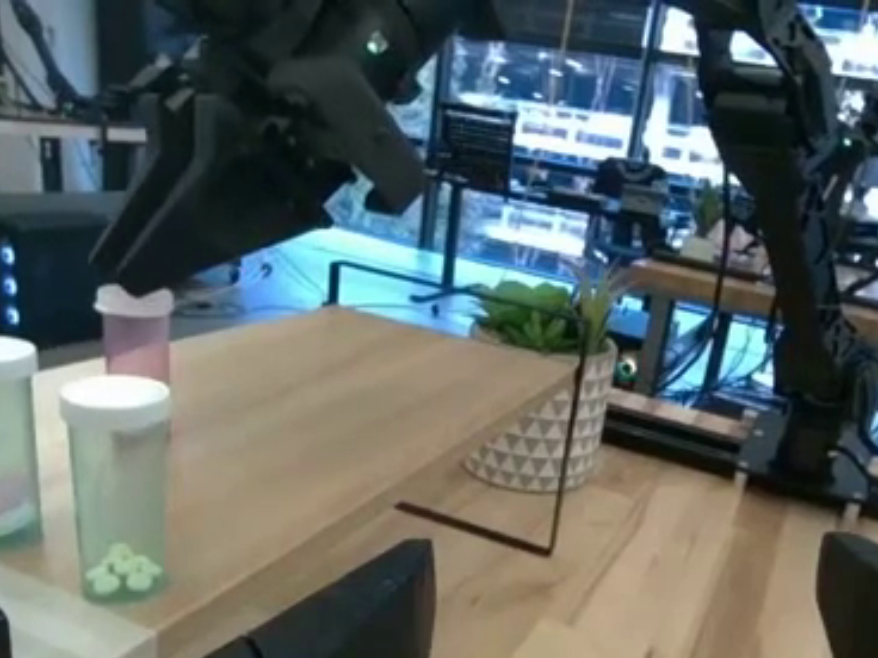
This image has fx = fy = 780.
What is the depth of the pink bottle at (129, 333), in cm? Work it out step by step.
Actual size ~ 2.4 cm
Opposite edges: (104, 332), (169, 335)
Size in pixels = sqrt((169 - 104)**2 + (335 - 332)**2) = 65 px
Depth = focal length * actual size / size in pixels = 780 * 2.4 / 65 = 28.8 cm
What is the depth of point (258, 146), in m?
0.273
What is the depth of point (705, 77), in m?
0.528
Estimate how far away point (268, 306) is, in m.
3.696
